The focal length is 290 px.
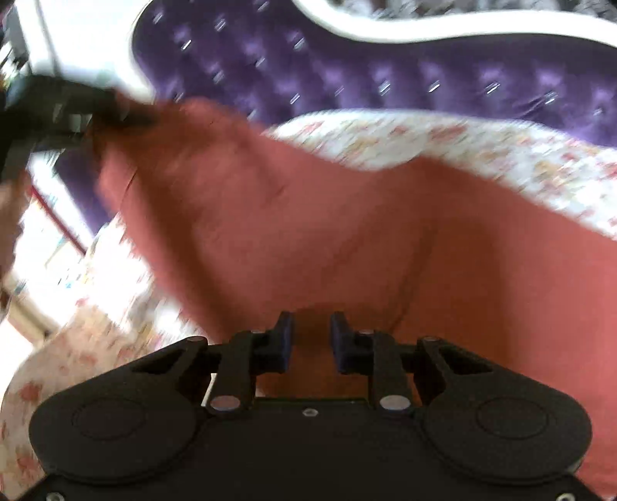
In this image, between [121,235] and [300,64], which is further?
[300,64]

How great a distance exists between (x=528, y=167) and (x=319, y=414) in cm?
32.5

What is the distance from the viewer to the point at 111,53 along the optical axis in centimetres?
46.6

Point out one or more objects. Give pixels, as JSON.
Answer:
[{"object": "rust-red pants", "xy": [347, 231]}]

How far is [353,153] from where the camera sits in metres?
0.353

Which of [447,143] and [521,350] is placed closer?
[521,350]

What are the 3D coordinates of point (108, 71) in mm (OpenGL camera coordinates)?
(-548, 486, -502)

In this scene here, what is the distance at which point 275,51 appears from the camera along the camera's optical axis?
479 mm

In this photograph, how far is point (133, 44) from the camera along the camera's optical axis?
1.486ft

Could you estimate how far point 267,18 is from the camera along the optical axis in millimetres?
438

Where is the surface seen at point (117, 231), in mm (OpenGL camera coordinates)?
(-334, 36, -408)

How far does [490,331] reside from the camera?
0.137m

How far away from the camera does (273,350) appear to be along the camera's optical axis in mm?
90

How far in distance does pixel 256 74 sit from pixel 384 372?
0.626m

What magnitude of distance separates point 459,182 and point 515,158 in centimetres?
12.5

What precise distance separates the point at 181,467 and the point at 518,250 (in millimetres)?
215

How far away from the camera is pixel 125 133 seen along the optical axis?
18.0 cm
